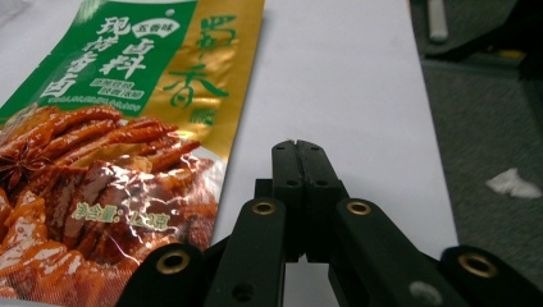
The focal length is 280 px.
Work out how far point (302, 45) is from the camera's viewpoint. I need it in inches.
7.9 in
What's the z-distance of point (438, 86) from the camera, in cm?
110.4 cm
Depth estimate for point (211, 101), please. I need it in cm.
16.4 cm
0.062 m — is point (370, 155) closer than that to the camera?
no
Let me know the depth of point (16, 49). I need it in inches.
9.1 in
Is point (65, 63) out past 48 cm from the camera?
no
